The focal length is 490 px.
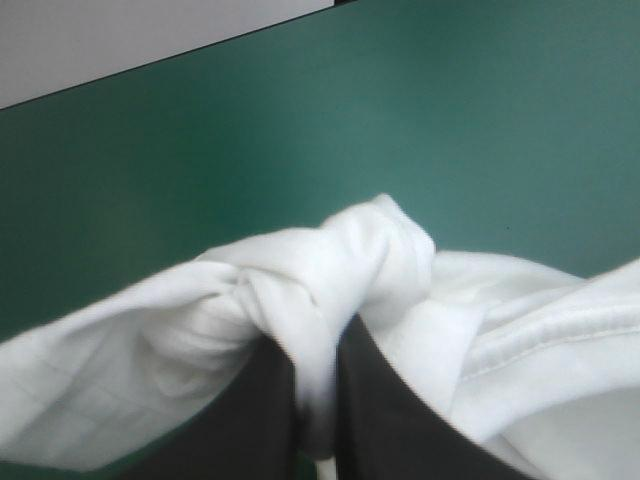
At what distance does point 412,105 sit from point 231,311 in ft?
0.933

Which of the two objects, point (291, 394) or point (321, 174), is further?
point (321, 174)

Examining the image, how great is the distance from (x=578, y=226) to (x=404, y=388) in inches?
10.73

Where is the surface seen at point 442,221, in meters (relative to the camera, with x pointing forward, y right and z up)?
(0.324, 0.083, -0.004)

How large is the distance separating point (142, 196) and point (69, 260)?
0.067 m

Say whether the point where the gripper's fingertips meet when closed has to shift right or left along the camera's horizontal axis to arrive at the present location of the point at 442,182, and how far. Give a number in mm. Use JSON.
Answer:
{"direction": "right", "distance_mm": 84}

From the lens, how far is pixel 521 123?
339 millimetres

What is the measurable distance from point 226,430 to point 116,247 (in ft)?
1.021

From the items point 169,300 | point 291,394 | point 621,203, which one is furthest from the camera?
point 621,203

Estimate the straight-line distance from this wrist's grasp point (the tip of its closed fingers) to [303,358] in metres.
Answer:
0.028

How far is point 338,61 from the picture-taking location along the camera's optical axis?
1.239ft

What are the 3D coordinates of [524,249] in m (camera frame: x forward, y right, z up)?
(0.310, 0.130, -0.021)

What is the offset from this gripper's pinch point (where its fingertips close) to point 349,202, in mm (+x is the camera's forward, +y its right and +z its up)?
(218, 21, 40)

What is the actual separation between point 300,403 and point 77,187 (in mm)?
333

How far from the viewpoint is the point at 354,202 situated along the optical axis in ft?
1.109

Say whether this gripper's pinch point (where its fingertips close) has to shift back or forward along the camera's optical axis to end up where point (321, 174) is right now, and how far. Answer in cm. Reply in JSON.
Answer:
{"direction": "forward", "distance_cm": 22.8}

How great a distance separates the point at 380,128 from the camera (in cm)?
35.4

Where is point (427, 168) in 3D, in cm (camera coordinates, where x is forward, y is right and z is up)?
(33.8, 7.6, 3.2)

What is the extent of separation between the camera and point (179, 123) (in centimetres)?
37.9

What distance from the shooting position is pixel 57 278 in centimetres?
35.1

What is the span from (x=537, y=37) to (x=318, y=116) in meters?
0.166

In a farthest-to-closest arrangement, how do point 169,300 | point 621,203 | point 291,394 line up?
1. point 621,203
2. point 169,300
3. point 291,394

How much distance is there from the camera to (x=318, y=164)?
0.351 metres

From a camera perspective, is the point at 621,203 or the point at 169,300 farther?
the point at 621,203

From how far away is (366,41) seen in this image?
14.94 inches

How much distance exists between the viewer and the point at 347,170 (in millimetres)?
347

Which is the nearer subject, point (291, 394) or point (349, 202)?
point (291, 394)
